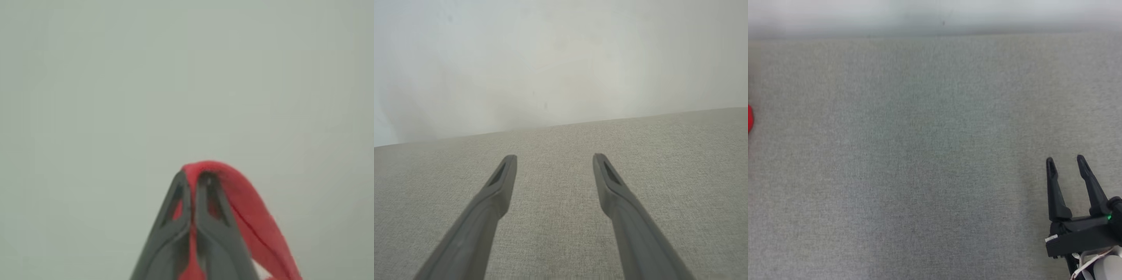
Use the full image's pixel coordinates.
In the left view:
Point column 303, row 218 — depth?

40.6 centimetres

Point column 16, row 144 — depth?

43.9 centimetres

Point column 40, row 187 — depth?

44.7 centimetres

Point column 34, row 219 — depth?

45.9 centimetres

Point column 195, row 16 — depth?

37.6 centimetres

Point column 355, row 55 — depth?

36.2 centimetres

